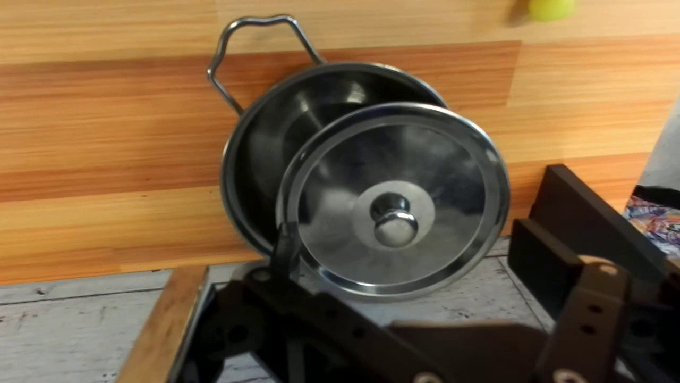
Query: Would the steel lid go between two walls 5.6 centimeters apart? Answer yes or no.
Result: No.
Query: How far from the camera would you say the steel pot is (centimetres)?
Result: 16 centimeters.
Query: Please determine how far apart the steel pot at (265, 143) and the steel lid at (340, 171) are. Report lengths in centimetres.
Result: 4 centimeters.
